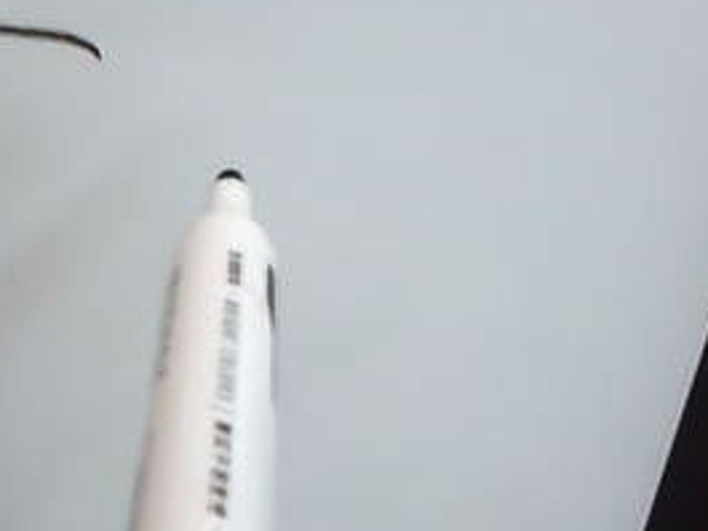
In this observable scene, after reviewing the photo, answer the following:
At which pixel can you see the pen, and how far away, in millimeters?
[207,470], 115 millimeters

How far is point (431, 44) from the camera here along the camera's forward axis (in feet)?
0.956

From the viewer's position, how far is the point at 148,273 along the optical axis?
325mm

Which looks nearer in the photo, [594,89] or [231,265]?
[231,265]

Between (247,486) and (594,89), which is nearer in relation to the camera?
(247,486)

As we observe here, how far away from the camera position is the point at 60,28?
295 millimetres

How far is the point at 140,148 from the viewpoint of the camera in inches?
12.14

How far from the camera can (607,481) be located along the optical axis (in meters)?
0.343

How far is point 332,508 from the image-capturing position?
1.159 ft

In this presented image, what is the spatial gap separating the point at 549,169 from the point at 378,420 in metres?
0.086

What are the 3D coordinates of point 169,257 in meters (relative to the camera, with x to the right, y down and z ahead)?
(-0.049, -0.002, 0.322)

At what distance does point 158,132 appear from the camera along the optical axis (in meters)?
0.306

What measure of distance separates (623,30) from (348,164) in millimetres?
74

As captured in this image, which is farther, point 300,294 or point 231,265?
point 300,294

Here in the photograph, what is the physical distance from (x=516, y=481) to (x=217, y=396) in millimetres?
232

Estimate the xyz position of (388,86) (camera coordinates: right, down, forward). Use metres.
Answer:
(0.009, -0.044, 0.297)

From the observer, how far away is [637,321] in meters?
0.321

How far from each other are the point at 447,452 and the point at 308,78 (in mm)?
114
